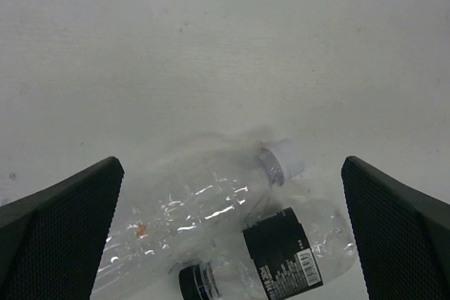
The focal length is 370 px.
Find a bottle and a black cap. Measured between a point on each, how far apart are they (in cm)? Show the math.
Bottle: at (301, 247), depth ≈ 26.4 cm
Black cap: at (194, 289), depth ≈ 27.5 cm
Gap across the image ≈ 8.6 cm
Depth gap = 27.5 - 26.4 = 1.1 cm
Distance = sqrt(gap across the image^2 + depth gap^2) = sqrt(8.6^2 + 1.1^2) = 8.7 cm
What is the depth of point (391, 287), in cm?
9.7
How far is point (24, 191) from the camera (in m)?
0.268
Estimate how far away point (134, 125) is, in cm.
28.8
